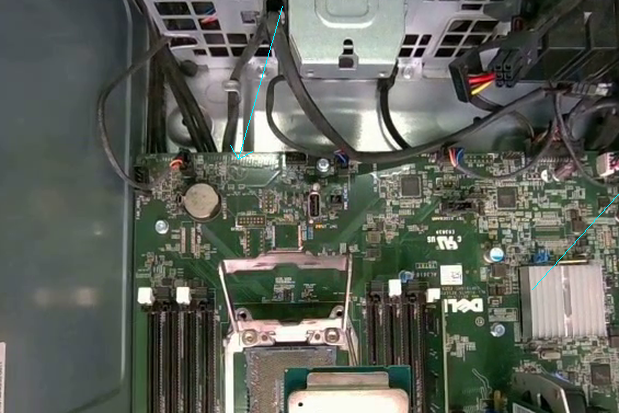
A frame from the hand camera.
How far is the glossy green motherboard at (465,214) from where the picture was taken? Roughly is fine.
26 centimeters
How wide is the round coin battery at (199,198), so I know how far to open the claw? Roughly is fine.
2 centimeters
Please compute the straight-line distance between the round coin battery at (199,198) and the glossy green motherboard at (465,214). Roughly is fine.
16 centimeters
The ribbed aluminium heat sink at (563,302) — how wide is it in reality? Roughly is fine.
5 centimeters
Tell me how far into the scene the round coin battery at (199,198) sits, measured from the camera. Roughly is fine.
25 centimeters
